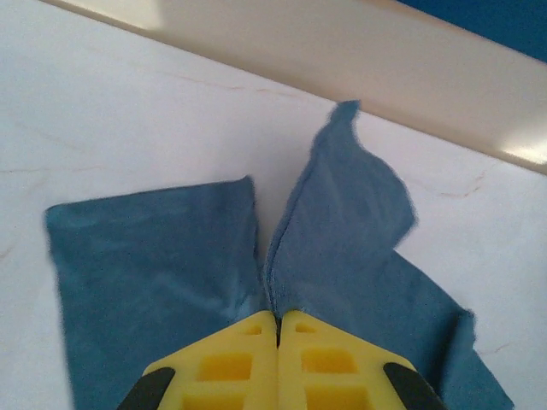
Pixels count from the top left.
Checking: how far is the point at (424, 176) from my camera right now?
Looks like 37.8 cm.
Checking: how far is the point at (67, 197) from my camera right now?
Looks like 27.8 cm.
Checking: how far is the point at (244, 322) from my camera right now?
Looks like 8.3 cm.
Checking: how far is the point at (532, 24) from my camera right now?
Looks like 24.6 cm.
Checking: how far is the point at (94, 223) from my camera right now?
Looks like 28.0 cm.
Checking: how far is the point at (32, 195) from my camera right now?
Looks like 27.2 cm.
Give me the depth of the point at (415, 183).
It's 37.3 cm away.
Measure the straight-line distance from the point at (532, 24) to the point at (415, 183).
About 17.1 cm apart.
